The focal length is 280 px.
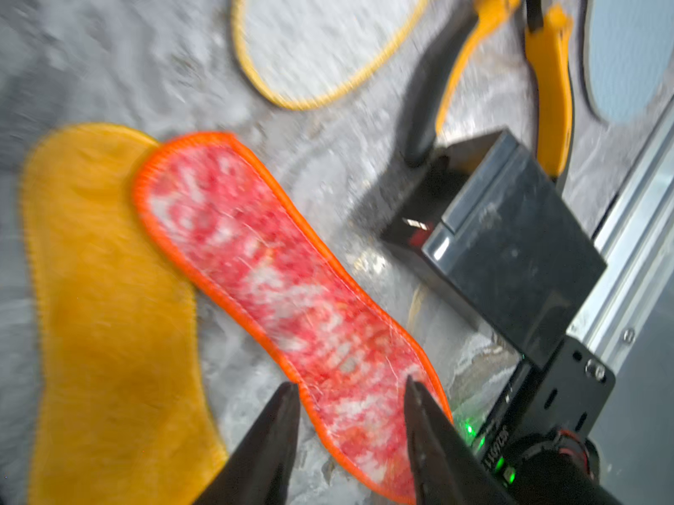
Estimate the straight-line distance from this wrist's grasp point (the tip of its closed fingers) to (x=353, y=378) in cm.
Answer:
7.4

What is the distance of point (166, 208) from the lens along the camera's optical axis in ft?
0.422

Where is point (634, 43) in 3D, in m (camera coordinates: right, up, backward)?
(0.210, 0.138, -0.179)

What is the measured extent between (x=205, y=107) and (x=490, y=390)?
9.45 inches

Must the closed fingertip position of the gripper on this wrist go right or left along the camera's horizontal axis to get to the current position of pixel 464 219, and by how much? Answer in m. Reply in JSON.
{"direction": "right", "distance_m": 0.050}

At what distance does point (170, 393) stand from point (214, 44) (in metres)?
0.156

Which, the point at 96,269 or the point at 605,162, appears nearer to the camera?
the point at 96,269

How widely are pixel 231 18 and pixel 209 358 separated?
0.155 meters

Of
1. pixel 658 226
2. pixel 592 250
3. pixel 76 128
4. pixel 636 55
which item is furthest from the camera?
pixel 658 226

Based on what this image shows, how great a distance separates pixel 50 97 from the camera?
12.0cm

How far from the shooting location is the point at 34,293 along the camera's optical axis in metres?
0.129

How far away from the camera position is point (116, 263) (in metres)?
0.131

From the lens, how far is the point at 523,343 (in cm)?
14.4

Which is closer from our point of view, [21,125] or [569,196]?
[21,125]

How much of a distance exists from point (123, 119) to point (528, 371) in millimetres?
280

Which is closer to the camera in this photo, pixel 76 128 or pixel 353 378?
pixel 76 128

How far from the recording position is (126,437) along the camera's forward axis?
14.4 centimetres

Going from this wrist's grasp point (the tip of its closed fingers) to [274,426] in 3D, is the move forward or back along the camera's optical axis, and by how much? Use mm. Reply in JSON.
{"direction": "back", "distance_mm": 22}

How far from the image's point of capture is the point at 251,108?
0.448 feet

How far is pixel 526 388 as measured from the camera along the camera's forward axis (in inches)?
7.94

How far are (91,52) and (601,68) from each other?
11.47 inches

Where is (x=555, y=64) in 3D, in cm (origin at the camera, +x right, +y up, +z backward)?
(13.0, 10.4, -15.4)

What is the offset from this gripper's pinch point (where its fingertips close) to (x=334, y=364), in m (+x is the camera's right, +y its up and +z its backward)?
(-0.007, -0.013, -0.066)

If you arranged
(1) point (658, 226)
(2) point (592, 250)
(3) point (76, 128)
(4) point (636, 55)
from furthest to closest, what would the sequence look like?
(1) point (658, 226)
(4) point (636, 55)
(2) point (592, 250)
(3) point (76, 128)

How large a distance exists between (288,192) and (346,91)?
0.057 metres

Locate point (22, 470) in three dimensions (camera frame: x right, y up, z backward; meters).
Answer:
(-0.140, -0.091, -0.140)

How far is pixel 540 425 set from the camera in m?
0.198
